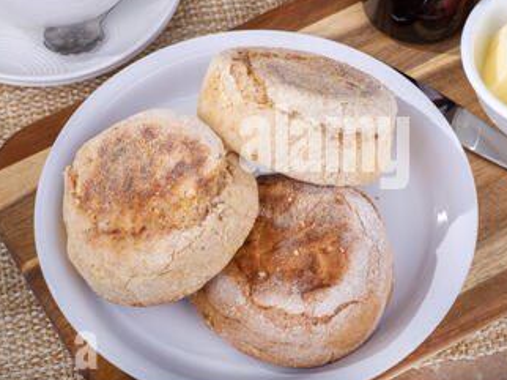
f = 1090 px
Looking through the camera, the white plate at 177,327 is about 49.7 centimetres away.
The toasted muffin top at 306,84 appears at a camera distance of 47.4 centimetres.
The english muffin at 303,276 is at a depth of 47.6 centimetres.
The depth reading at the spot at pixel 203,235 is 45.7 centimetres.
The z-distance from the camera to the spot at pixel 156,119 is 47.8 centimetres.
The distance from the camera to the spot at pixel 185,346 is 49.5 centimetres.
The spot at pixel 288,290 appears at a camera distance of 47.4 centimetres.
